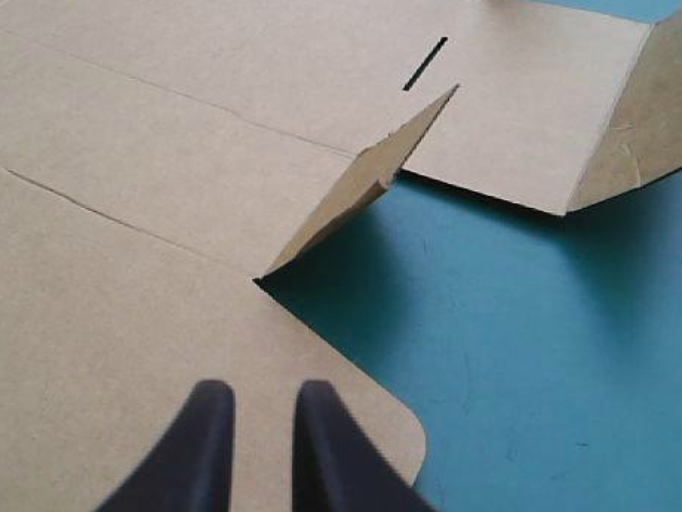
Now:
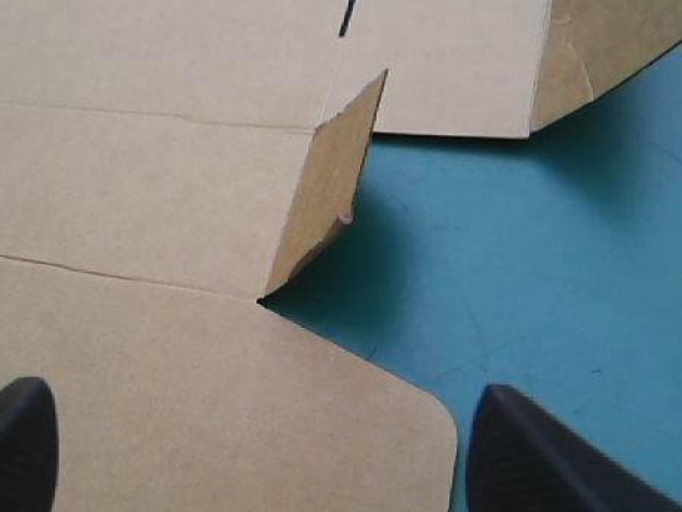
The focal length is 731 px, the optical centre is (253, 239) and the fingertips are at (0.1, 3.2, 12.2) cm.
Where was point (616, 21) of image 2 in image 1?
[678, 124]
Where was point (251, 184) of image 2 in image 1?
[280, 183]
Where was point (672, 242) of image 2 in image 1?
[681, 349]
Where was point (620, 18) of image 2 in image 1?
out of view
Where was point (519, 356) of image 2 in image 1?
[506, 409]
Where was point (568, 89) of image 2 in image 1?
[615, 178]
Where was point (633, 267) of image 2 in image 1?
[638, 361]
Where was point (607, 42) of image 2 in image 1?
[665, 140]
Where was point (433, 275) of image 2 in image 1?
[436, 311]
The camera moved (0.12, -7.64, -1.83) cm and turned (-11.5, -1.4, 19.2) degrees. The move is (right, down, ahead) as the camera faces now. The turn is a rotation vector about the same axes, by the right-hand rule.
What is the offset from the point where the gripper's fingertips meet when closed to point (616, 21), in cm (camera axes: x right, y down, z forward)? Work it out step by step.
Match in image 1: (678, 124)
Lens distortion: small
Without the rotation = (678, 124) rotated by (11.5, 1.4, -19.2) degrees = (642, -187)
Shift in y = -187 - 21 = -208 px
Pixels from centre = -187 - 239 = -426 px
Depth = (focal length * move down - pixels from centre * move ahead) / shift = (731 * (-7.64) - (-426) * (-1.83)) / (-208) = (-5584.84 - 779.58) / (-208) = -6364.42 / (-208) = 30.6 cm
Right of the camera ≈ 15.0 cm
Down from the camera ≈ -9.0 cm
Offset = (right, down, depth) - fingertips = (15.0, -9.0, 30.6) - (0.1, 3.2, 12.2) = (14.9, -12.2, 18.4) cm
Between the fingers? no
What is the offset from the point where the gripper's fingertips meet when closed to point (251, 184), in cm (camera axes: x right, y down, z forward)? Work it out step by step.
Match in image 1: (280, 183)
Lens distortion: small
Without the rotation = (280, 183) rotated by (11.5, 1.4, -19.2) degrees = (253, 25)
Shift in y = 25 - 184 = -159 px
Pixels from centre = 25 - 239 = -214 px
Depth = (focal length * move down - pixels from centre * move ahead) / shift = (731 * (-7.64) - (-214) * (-1.83)) / (-159) = (-5584.84 - 391.62) / (-159) = -5976.46 / (-159) = 37.6 cm
Right of the camera = (x - centre x) * depth / focal length = (251 - 253) * 37.6 / 731 = -0.1 cm
Down from the camera = (y - centre y) * depth / focal length = (184 - 239) * 37.6 / 731 = -2.8 cm
Offset = (right, down, depth) - fingertips = (-0.1, -2.8, 37.6) - (0.1, 3.2, 12.2) = (-0.2, -6.0, 25.4) cm
Between the fingers? no
